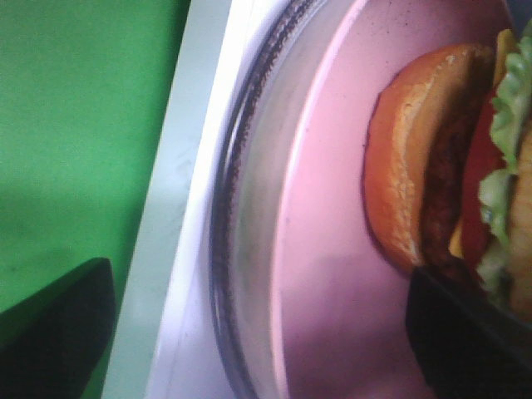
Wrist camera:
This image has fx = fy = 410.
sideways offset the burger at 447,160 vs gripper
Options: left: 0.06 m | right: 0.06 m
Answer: right: 0.06 m
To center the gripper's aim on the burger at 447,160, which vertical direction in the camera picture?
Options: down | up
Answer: up
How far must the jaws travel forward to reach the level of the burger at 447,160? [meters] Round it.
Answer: 0.04 m.
